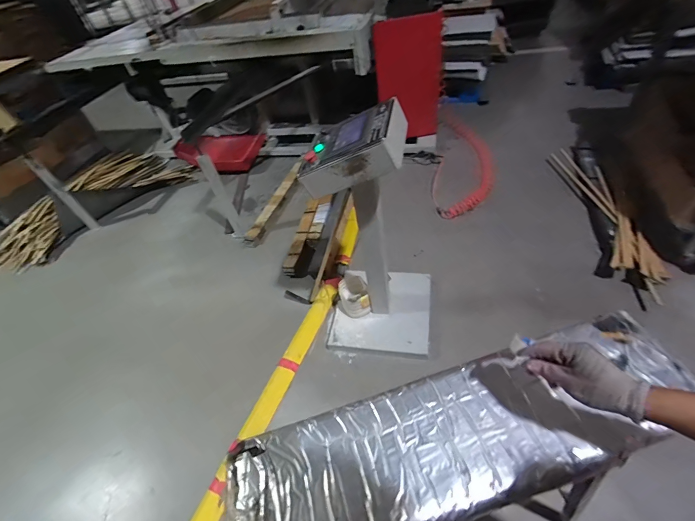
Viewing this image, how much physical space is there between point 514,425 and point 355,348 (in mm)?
1020

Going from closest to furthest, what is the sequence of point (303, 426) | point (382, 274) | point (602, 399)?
point (602, 399), point (303, 426), point (382, 274)

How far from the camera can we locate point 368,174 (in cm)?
94.4

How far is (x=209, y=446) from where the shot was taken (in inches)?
57.54

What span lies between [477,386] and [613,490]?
96.5cm

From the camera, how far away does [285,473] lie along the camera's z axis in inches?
20.69

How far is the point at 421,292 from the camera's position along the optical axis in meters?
1.648

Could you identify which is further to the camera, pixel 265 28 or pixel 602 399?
pixel 265 28

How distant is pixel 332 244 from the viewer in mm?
1909

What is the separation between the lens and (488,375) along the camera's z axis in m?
0.579

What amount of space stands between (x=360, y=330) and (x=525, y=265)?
2.996ft

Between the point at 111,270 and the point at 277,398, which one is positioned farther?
the point at 111,270

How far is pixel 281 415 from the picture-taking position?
1.428 meters

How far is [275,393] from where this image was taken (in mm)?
1473

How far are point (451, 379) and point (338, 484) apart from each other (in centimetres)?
24.6

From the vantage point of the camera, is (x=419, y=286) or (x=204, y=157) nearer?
(x=419, y=286)

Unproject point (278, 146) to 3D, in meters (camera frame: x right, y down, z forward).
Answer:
(-0.557, -0.922, 2.752)

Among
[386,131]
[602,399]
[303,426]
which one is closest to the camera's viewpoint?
[602,399]

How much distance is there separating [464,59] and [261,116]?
1.561 meters

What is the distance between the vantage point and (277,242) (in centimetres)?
223.8

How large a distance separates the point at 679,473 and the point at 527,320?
84.4 cm

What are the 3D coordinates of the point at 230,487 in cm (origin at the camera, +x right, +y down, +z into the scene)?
(-18.0, 35.0, 52.4)

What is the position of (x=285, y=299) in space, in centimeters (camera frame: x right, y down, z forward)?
(-32.1, 20.4, 176.9)
